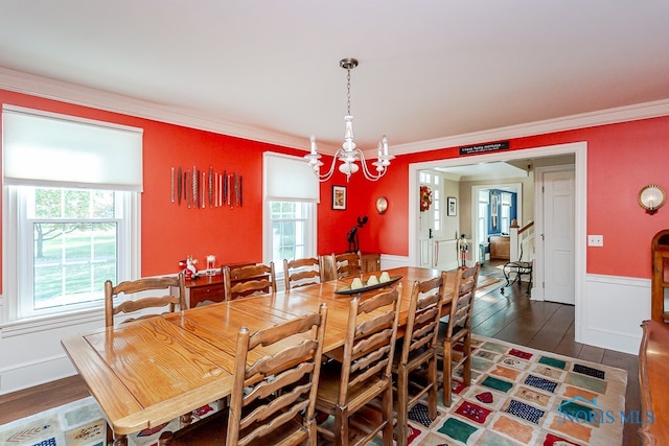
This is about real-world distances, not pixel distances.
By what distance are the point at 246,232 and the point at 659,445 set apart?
12.8 feet

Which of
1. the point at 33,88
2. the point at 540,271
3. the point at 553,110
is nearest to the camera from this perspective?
the point at 33,88

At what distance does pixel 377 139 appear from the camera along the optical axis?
4742mm

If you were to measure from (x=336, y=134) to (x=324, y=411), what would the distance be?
11.6ft

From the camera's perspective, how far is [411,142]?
4.96 meters

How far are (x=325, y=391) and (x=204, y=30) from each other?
218 cm

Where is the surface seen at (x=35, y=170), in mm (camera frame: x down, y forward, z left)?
(-420, 2652, 2407)

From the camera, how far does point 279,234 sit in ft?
15.1

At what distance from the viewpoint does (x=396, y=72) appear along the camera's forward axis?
8.34 ft

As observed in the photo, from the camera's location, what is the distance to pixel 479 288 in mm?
6027

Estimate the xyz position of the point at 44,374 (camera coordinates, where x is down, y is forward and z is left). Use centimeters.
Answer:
(126, 275, 242)

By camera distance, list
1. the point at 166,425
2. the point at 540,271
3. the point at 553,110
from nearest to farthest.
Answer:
the point at 166,425 < the point at 553,110 < the point at 540,271

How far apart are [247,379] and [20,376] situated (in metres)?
2.77

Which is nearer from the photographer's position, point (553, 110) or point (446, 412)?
point (446, 412)

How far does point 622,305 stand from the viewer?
3.49 m

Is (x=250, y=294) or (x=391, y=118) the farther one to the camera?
(x=391, y=118)

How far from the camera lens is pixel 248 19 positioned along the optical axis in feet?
6.14

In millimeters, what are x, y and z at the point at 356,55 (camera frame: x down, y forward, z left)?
(-1152, 2273, -155)

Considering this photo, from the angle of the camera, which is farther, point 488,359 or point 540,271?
point 540,271

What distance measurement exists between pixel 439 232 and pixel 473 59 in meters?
5.83

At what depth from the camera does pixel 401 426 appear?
75.1 inches

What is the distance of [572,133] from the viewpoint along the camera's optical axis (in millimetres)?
3746

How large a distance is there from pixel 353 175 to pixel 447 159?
66.7 inches
